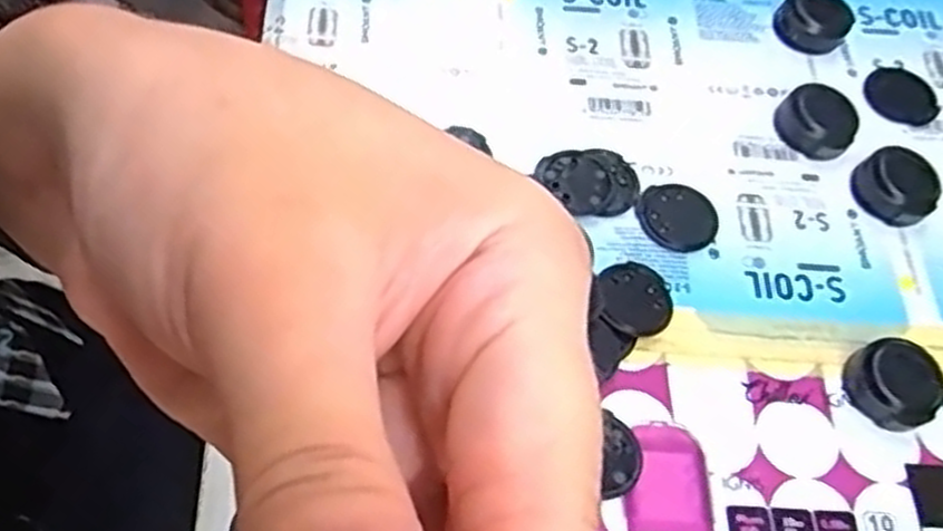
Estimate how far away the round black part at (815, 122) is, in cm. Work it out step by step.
Edges: (773, 122), (859, 122)
Physical size ≈ 3.5 cm
Size in pixels = 859 - 773 = 86 px
Focal length ≈ 860 px
Depth = focal length · physical size / size in pixels = 860 · 3.5 / 86 = 35.0 cm
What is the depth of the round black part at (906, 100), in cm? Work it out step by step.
Edges: (865, 78), (938, 114)
Physical size ≈ 3.5 cm
Size in pixels = √((938 - 865)² + (114 - 78)²) = 81 px
Depth = focal length · physical size / size in pixels = 860 · 3.5 / 81 = 37.2 cm
